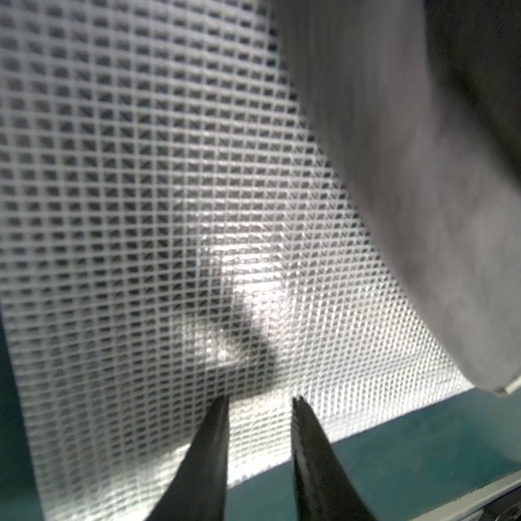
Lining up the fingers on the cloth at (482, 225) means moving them 6.6 cm to the right and 5.5 cm up.
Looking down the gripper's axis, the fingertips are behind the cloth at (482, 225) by 2.0 cm.
